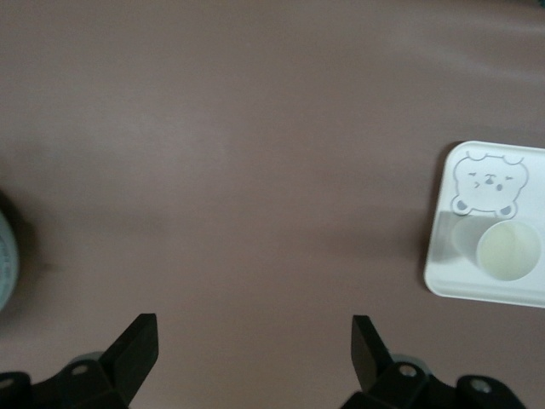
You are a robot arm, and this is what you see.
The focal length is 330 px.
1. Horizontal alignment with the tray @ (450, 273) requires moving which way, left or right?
My answer: right.
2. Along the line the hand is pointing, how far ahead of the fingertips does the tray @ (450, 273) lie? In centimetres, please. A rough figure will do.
Around 30 cm forward.
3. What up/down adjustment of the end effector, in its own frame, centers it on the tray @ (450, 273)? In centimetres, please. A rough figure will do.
The gripper should go 6 cm down.
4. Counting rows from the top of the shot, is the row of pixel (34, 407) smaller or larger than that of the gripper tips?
The row number is larger for pixel (34, 407).
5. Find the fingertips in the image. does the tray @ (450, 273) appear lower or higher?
In the image, the tray @ (450, 273) appears higher than the fingertips.
